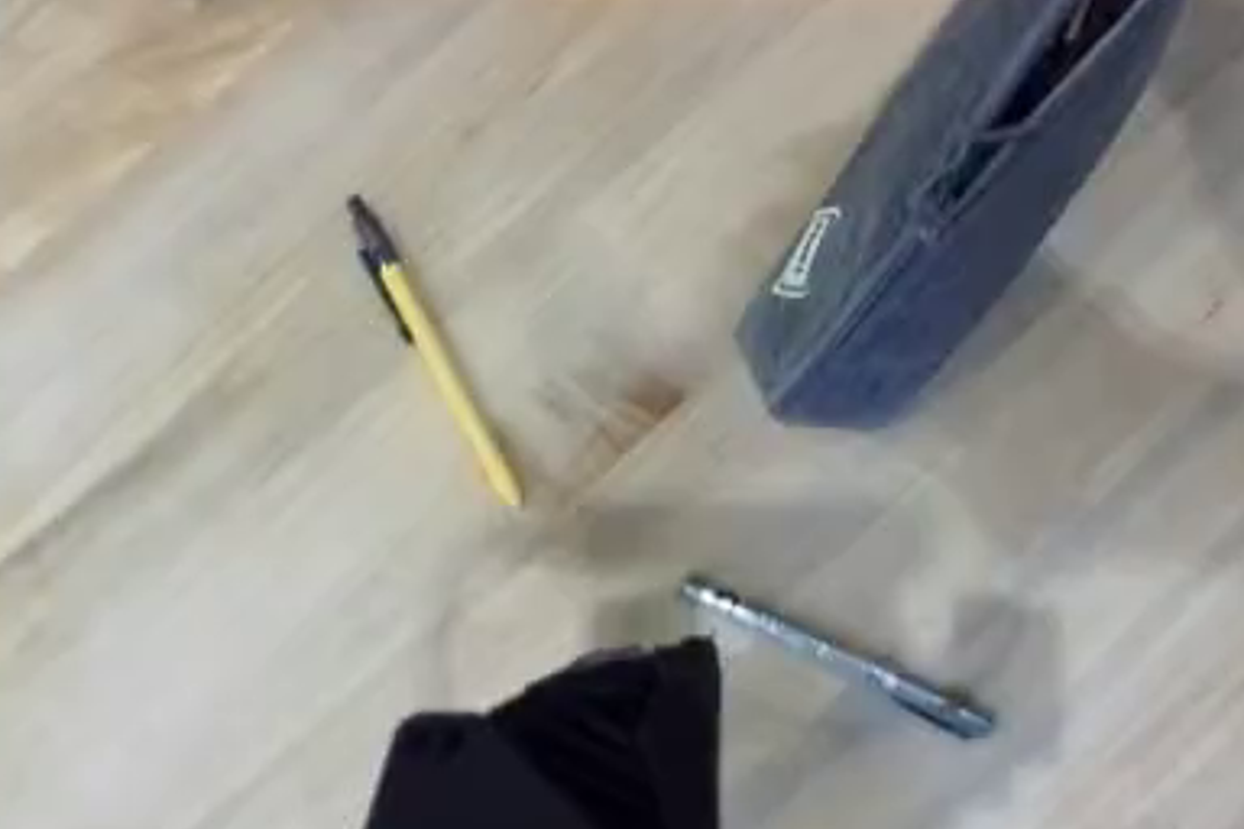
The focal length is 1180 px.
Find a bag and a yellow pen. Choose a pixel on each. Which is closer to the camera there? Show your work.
Bag: at (1009, 105), depth ≈ 40.6 cm
Yellow pen: at (377, 244), depth ≈ 49.0 cm
Comparison: 40.6 < 49.0
Answer: bag
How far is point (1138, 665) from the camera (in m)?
0.50
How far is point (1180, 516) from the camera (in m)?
0.51
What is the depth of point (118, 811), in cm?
49.2
